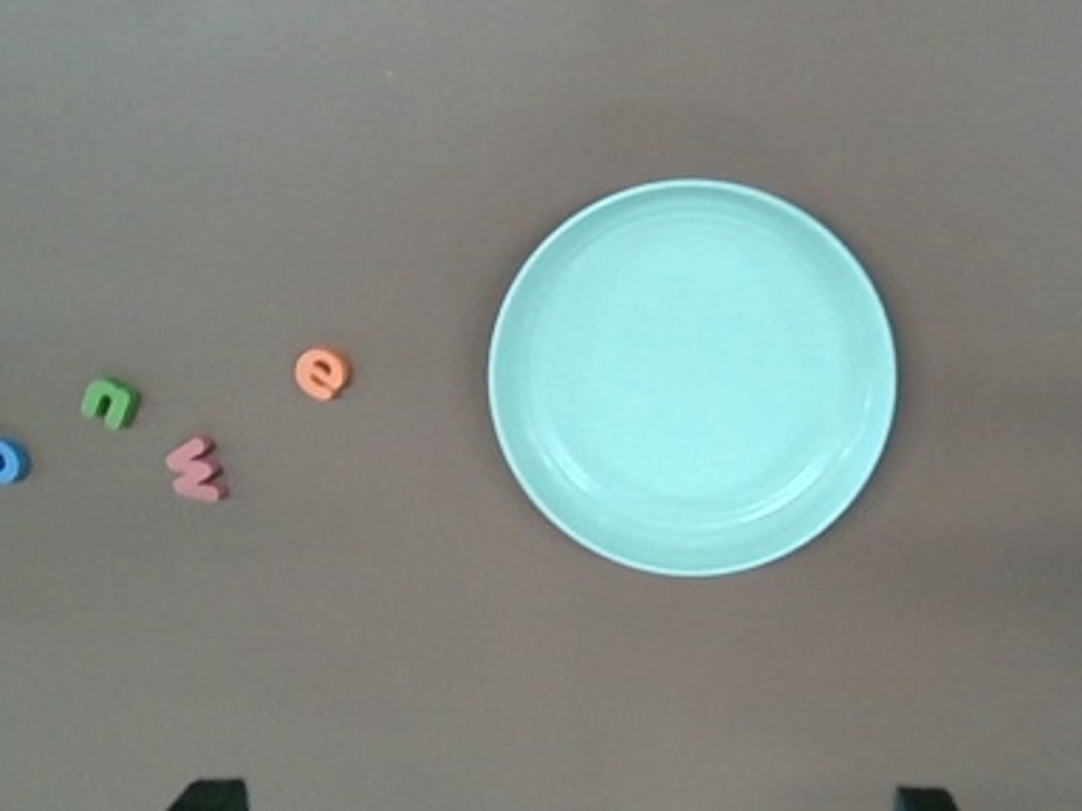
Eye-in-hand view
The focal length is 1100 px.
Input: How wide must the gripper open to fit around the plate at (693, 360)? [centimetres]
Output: 19.8cm.
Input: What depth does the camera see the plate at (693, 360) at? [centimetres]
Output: 55.1cm.
